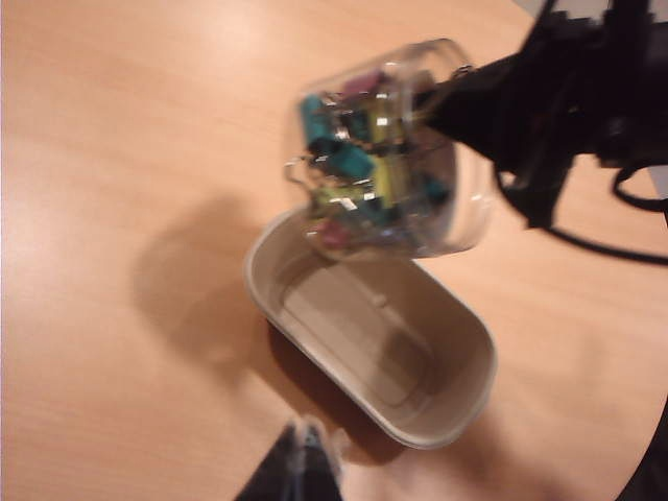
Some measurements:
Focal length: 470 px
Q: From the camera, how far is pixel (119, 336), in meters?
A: 0.325 m.
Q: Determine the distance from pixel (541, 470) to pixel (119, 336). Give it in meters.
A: 0.324 m or so.
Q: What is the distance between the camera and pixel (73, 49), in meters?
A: I'd say 0.427 m.
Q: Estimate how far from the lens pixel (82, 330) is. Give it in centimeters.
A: The camera is 32.0 cm from pixel (82, 330).
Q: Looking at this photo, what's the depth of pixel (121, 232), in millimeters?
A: Around 360 mm.
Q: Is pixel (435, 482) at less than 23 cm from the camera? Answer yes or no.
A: no
